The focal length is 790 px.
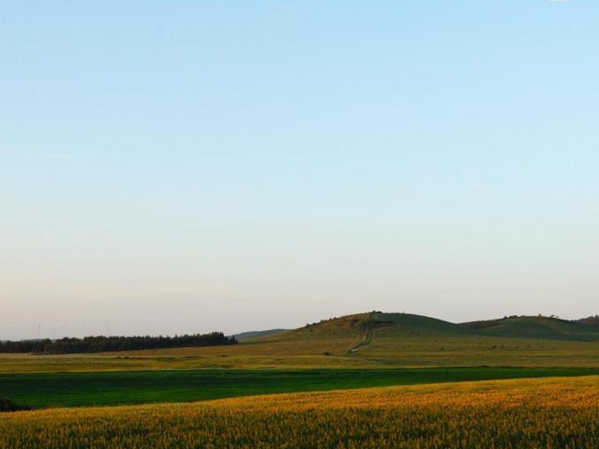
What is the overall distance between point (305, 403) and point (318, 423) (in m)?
9.85

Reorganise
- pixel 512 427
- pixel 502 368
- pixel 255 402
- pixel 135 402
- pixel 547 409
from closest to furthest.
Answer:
1. pixel 512 427
2. pixel 547 409
3. pixel 255 402
4. pixel 135 402
5. pixel 502 368

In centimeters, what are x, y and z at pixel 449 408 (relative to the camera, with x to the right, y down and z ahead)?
(506, 620, 2623)

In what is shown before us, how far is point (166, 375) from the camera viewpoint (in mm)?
73974

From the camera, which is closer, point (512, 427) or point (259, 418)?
point (512, 427)

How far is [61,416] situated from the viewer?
29363mm

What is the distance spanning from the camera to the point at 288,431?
68.3 feet

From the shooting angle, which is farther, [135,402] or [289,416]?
[135,402]

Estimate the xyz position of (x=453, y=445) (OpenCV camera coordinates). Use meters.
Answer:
(3.26, 4.71, 16.49)

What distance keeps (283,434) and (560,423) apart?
23.4 ft

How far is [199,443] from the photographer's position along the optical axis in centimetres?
1938

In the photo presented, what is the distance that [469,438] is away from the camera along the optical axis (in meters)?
17.7

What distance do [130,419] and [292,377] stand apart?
44.1 meters

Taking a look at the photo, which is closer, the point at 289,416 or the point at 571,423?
the point at 571,423

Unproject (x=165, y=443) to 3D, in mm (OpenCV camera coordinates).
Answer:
(-3348, 5466, 19486)

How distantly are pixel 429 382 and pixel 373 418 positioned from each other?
34.3 m

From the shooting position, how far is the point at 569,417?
21287 mm

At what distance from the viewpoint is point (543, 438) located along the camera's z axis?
17.3 meters

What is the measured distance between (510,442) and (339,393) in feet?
79.0

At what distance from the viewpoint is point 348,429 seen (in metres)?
20.9

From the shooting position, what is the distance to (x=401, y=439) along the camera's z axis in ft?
60.3

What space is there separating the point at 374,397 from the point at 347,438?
16.0 meters

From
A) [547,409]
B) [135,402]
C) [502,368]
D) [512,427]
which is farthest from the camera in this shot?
[502,368]
